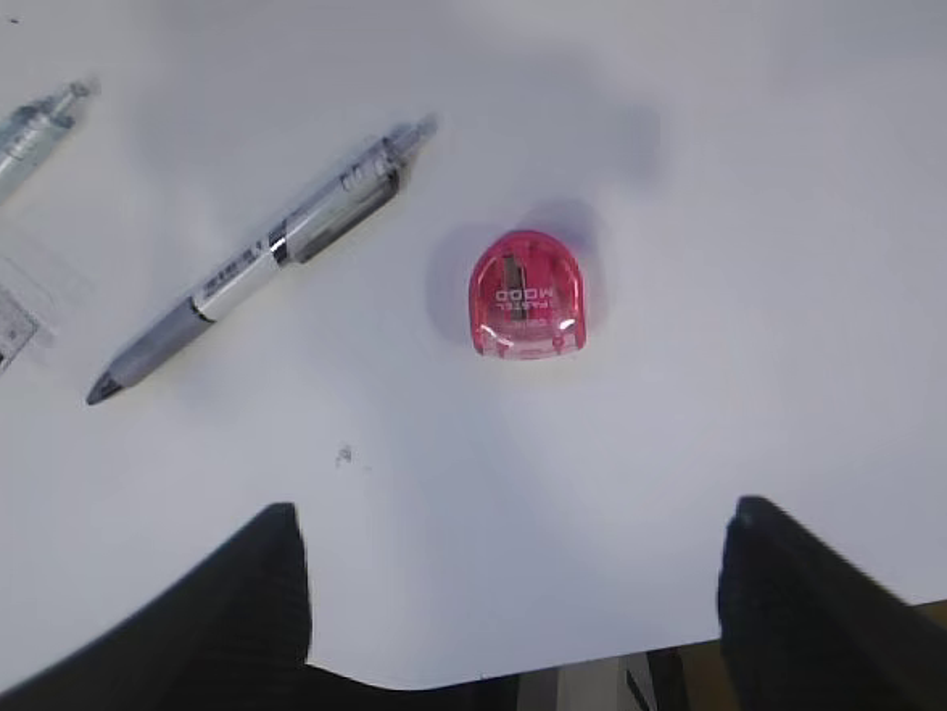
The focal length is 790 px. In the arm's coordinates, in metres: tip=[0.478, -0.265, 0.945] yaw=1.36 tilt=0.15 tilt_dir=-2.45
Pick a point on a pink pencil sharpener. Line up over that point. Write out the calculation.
Pink pencil sharpener: pixel (525, 297)
Where the gripper would land: (551, 302)
Error right in the image ~ -0.008 m
Error up in the image ~ 0.001 m
Image right, in the arm's axes = (cos(yaw), sin(yaw)) = (cos(1.36), sin(1.36)) = (0.209, 0.978)
Image up, in the arm's axes = (-sin(yaw), cos(yaw)) = (-0.978, 0.209)
Move = error right * image right + error up * image up = -0.008 * (0.209, 0.978) + 0.001 * (-0.978, 0.209) = (-0.003, -0.008) m
New position = tip + move = (0.478, -0.265) + (-0.003, -0.008) = (0.475, -0.273) m
Distance to move = sqrt((-0.003)**2 + (-0.008)**2) = 0.009 m
Lined up before the move (within 0.02 m)? 0.009 < 0.02, so yes
